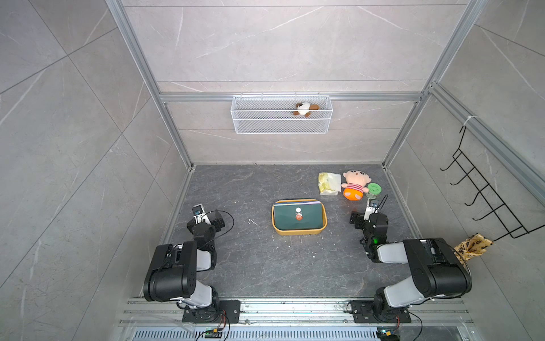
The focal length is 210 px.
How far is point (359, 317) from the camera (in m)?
0.734
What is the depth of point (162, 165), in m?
0.999
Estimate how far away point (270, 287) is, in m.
0.809
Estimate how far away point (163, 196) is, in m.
1.017
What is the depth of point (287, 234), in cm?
93.8
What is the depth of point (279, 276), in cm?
83.0
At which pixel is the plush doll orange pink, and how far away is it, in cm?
(354, 188), 104.3 cm
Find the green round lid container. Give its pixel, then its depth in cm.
(375, 189), 104.9 cm
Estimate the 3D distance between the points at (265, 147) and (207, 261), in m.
0.701
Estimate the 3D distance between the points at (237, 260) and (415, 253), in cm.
64.9
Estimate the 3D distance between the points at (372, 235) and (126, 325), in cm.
92.8
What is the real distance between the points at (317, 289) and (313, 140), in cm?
72.7
